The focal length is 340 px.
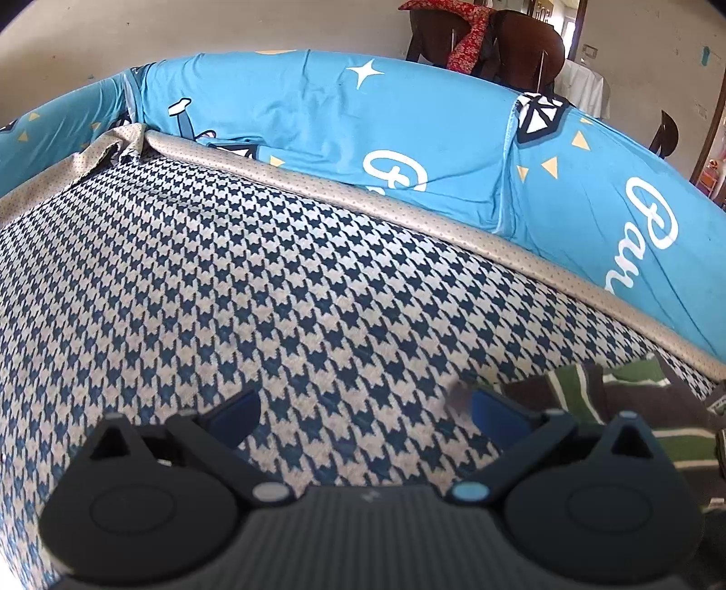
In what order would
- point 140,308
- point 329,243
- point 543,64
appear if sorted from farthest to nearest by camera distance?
point 543,64
point 329,243
point 140,308

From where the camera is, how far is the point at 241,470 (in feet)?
0.218

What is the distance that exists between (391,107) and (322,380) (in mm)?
306

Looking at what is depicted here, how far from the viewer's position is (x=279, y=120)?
0.386m

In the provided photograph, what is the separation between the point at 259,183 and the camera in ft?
1.311

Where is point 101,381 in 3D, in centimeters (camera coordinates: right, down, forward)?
(-20.6, 5.3, 19.5)

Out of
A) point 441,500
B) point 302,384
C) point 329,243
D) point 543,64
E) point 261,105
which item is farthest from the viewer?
point 543,64

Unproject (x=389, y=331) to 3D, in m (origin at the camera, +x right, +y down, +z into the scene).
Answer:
(0.015, 0.014, 0.258)

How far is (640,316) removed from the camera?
0.295 m

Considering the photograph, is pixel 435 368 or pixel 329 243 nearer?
pixel 435 368

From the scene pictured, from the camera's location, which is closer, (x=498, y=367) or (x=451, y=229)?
(x=498, y=367)

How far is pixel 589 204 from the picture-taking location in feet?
0.953

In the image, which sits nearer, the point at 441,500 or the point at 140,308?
the point at 441,500

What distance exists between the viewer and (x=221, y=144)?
42.0 cm

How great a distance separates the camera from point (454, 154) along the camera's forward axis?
1.082 feet

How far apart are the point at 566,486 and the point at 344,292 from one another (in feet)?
0.784

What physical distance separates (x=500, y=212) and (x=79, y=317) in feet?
1.439

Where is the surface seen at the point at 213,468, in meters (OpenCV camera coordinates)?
(-0.036, 0.035, 0.066)

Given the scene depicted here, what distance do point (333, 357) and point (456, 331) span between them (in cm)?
10.0

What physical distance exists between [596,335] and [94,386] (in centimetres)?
44.1

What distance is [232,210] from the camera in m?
0.352

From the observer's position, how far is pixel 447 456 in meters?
0.198

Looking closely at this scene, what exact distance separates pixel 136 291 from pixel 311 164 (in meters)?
0.257
